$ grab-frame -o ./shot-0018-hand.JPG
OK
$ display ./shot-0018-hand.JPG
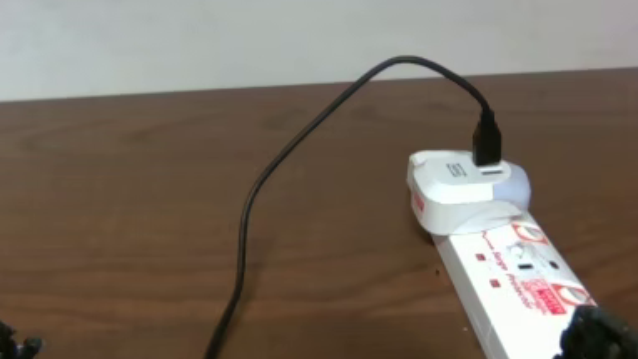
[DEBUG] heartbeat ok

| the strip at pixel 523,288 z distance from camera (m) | 0.305 |
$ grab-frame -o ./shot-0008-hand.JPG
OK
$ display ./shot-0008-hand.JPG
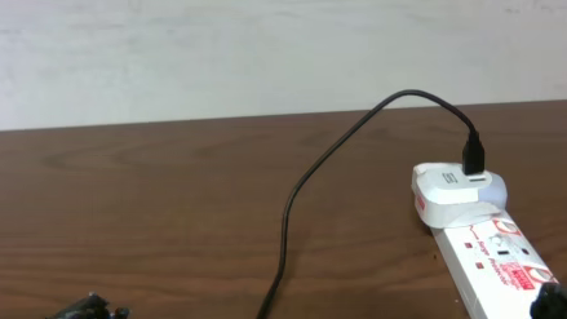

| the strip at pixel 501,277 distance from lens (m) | 0.275 |
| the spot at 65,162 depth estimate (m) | 0.543 |
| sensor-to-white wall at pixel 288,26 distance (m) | 0.562 |
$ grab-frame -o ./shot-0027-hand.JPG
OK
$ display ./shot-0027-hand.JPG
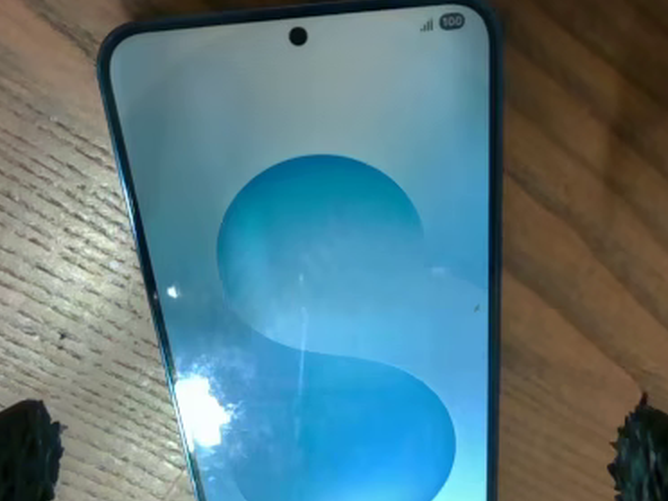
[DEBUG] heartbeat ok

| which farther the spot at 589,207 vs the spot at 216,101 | spot at 589,207 |
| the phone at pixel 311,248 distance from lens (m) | 0.125 |
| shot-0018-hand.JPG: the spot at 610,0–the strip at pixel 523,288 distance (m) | 0.438 |
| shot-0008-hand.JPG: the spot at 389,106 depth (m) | 0.617 |
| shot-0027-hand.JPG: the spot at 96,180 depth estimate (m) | 0.125 |
